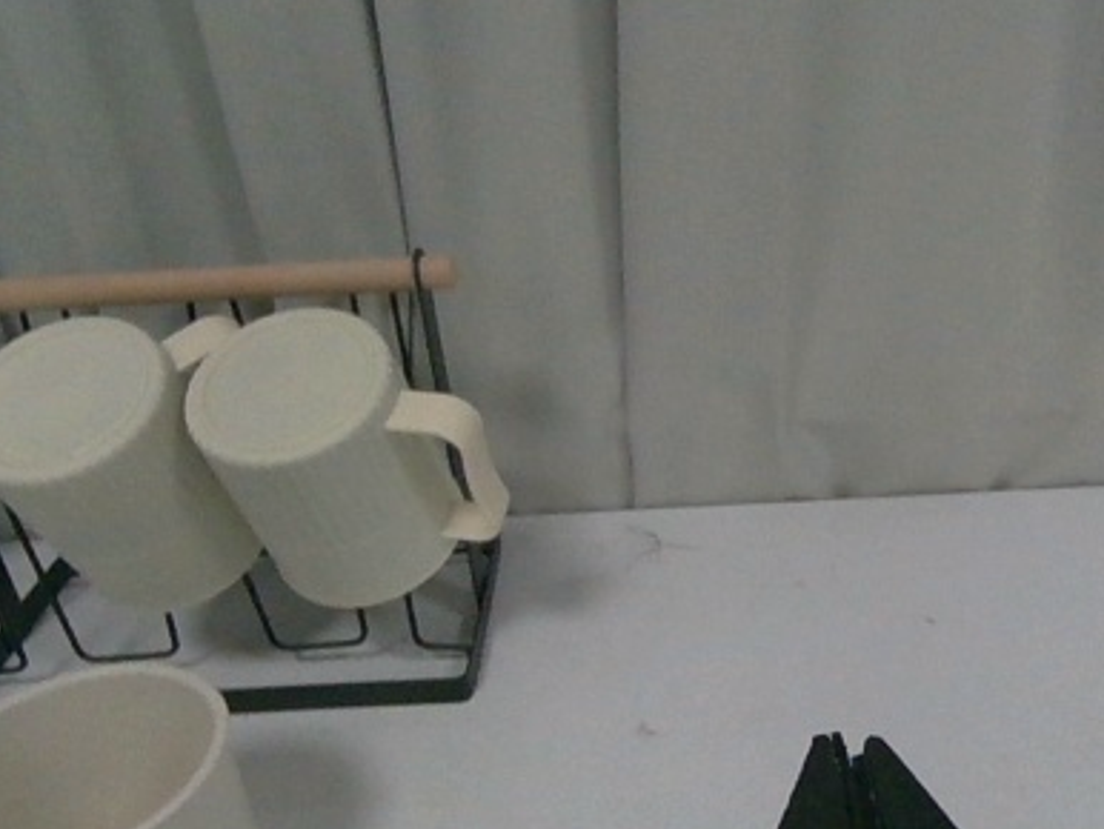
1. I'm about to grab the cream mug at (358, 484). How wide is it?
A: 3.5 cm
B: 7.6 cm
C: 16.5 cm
B
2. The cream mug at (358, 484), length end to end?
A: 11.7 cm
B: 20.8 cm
A
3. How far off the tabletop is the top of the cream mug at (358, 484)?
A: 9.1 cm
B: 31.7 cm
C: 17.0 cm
C
